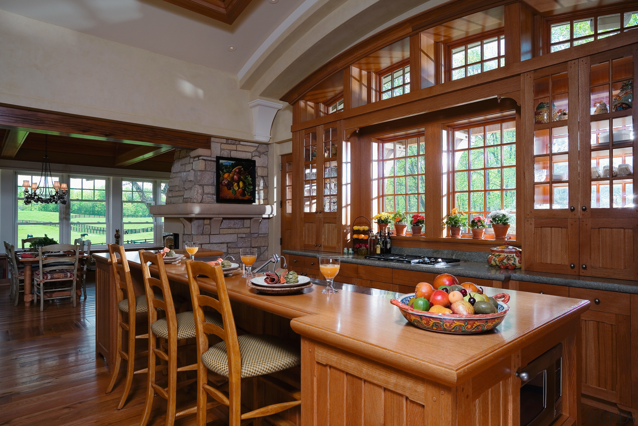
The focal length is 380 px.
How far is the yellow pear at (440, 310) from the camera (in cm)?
110.8
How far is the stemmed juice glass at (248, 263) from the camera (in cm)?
211.1
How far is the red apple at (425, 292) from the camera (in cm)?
124.2
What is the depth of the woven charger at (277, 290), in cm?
171.8
